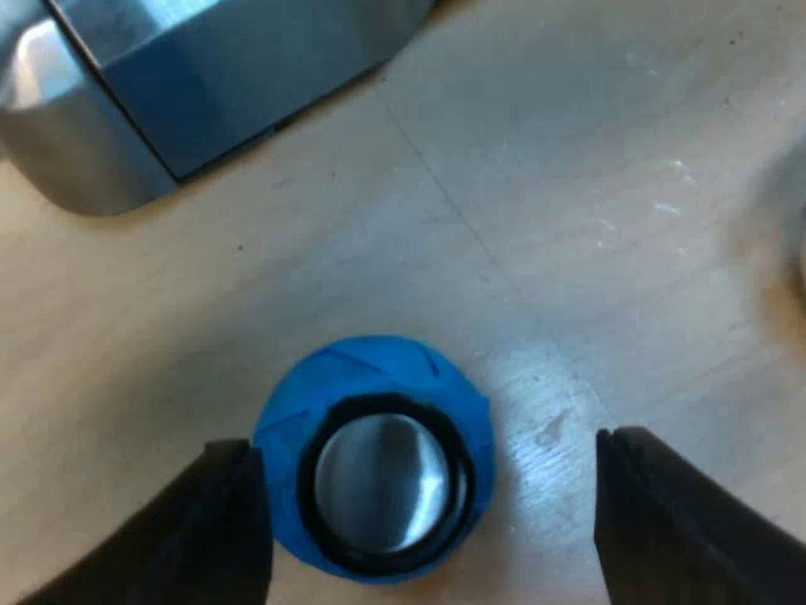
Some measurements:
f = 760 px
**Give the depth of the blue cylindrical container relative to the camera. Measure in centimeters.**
10.0 cm

